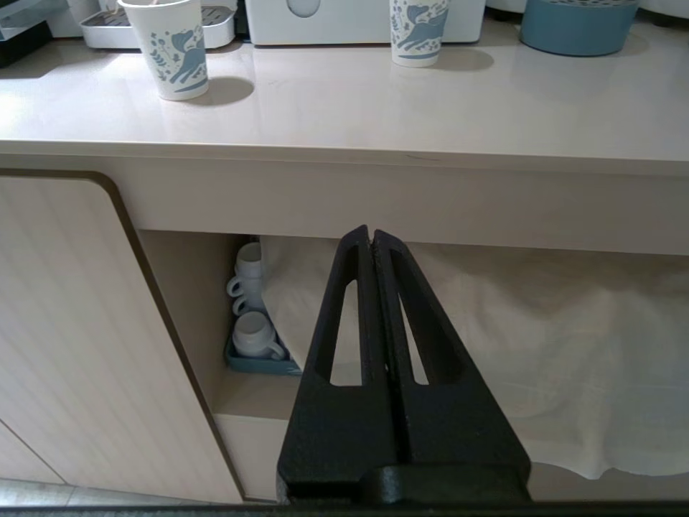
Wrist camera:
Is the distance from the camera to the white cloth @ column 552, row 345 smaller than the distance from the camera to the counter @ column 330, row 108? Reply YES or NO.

NO

